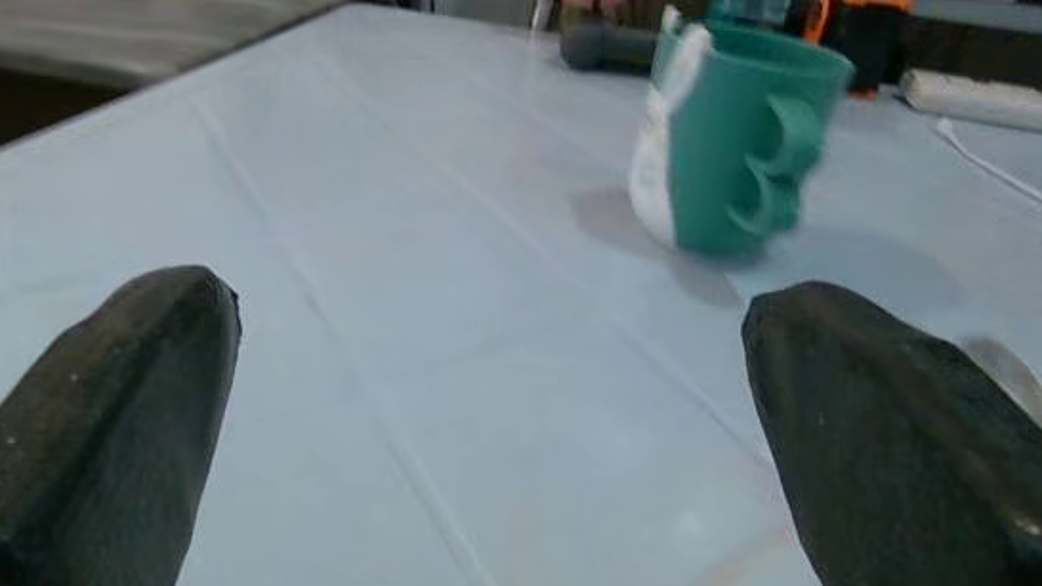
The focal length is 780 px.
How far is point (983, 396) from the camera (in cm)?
6.9
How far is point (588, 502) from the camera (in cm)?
22.0
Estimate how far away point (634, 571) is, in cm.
20.2
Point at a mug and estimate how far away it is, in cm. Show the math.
Location: (743, 98)
Endpoints: (645, 120), (816, 163)
Span in the image = sqrt((816 - 645)^2 + (163 - 120)^2) = 176 px
True span: about 7.0 cm
Depth = focal length * true span / span in the image = 780 * 7.0 / 176 = 31.0 cm
